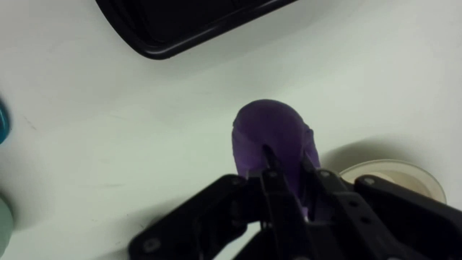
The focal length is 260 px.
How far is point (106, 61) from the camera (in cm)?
32.1
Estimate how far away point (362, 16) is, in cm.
28.2
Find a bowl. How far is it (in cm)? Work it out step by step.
Location: (400, 171)
Endpoints: (351, 166), (441, 185)
Size in pixels = √((441 - 351)² + (185 - 166)²) = 92 px
Actual size ≈ 10.1 cm
Depth = focal length × actual size / size in pixels = 260 × 10.1 / 92 = 28.5 cm
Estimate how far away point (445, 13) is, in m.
0.275
